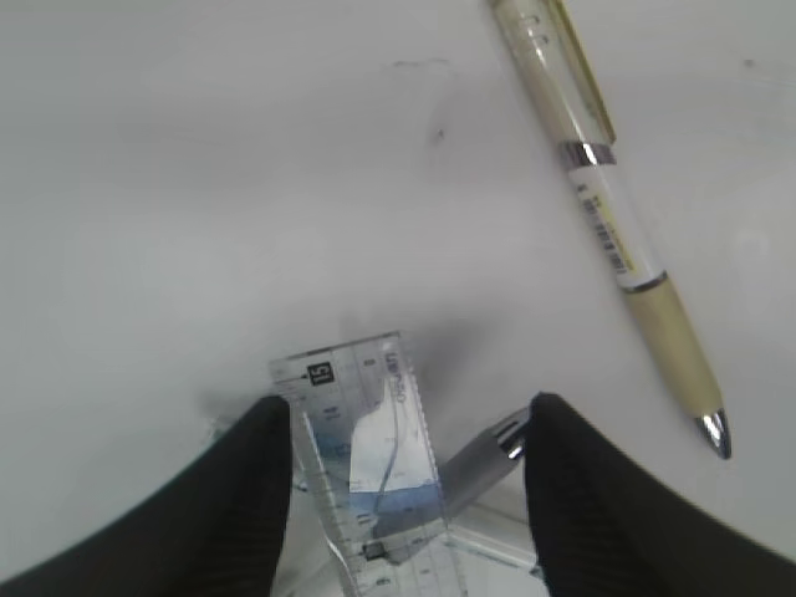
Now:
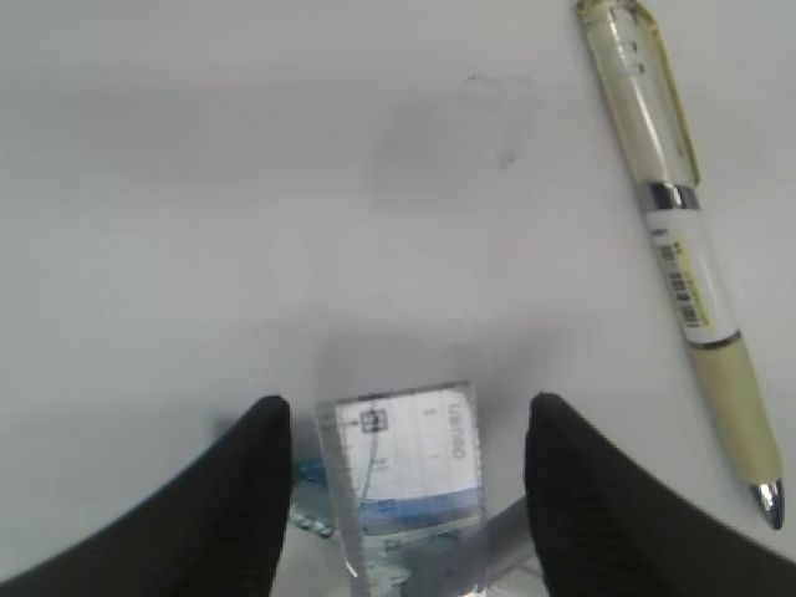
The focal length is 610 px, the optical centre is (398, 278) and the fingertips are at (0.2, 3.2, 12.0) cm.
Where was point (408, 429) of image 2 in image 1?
[352, 379]
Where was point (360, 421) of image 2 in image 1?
[308, 374]
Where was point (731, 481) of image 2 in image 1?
[680, 417]
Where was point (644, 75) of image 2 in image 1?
[549, 45]
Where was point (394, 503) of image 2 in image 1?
[349, 447]
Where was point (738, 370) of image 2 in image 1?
[669, 309]
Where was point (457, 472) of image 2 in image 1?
[400, 414]
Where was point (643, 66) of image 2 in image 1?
[547, 37]
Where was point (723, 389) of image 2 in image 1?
[658, 329]
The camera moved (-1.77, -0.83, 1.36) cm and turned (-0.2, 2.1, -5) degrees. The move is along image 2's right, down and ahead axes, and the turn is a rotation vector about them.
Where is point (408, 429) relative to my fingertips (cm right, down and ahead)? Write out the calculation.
Match in image 1: (352, 379)
Lens distortion: small
Without the rotation = (352, 379) rotated by (0.2, -2.1, 5) degrees = (321, 372)
Parallax in x = 321 - 408 = -87 px
Pixels from centre = 321 - 398 = -77 px
Depth = (focal length * move right - pixels from centre * move ahead) / parallax = (610 * (-1.77) - (-77) * 1.36) / (-87) = (-1079.7 - (-104.72)) / (-87) = -974.98 / (-87) = 11.2 cm
Right of the camera = (x - centre x) * depth / focal length = (408 - 398) * 11.2 / 610 = 0.2 cm
Down from the camera = (y - centre y) * depth / focal length = (429 - 278) * 11.2 / 610 = 2.8 cm
From the fingertips = (right, down, depth) - fingertips = (0.2, 2.8, 11.2) - (0.2, 3.2, 12.0) = (0.0, -0.4, -0.8) cm
Between the fingers? yes
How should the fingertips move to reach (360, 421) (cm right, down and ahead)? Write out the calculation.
Match in image 1: (308, 374)
Lens distortion: small
Without the rotation = (308, 374) rotated by (0.2, -2.1, 5) degrees = (277, 363)
Parallax in x = 277 - 360 = -83 px
Pixels from centre = 277 - 398 = -121 px
Depth = (focal length * move right - pixels from centre * move ahead) / parallax = (610 * (-1.77) - (-121) * 1.36) / (-83) = (-1079.7 - (-164.56)) / (-83) = -915.14 / (-83) = 11.0 cm
Right of the camera = (x - centre x) * depth / focal length = (360 - 398) * 11.0 / 610 = -0.7 cm
Down from the camera = (y - centre y) * depth / focal length = (421 - 278) * 11.0 / 610 = 2.6 cm
From the fingertips = (right, down, depth) - fingertips = (-0.7, 2.6, 11.0) - (0.2, 3.2, 12.0) = (-0.9, -0.6, -1.0) cm
Between the fingers? yes
